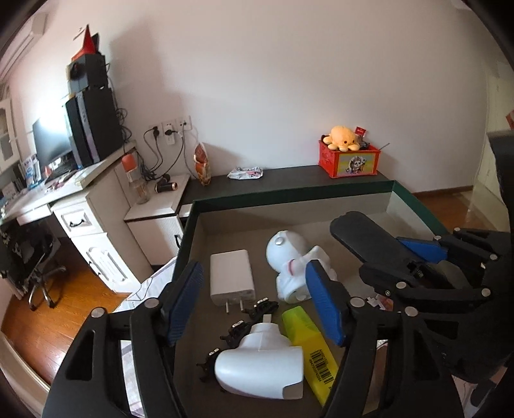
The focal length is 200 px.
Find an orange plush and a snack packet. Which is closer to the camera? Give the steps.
Orange plush: at (342, 137), depth ≈ 90.3 cm
Snack packet: at (246, 174), depth ≈ 109.2 cm
Compare the depths: 90.3 < 109.2
Closer to the camera: orange plush
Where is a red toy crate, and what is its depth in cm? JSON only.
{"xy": [349, 161], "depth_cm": 95.6}
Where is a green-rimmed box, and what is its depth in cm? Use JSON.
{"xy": [289, 195], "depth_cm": 23.0}
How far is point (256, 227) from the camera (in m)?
0.249
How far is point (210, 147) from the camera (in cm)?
107.5
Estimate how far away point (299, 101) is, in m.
0.961
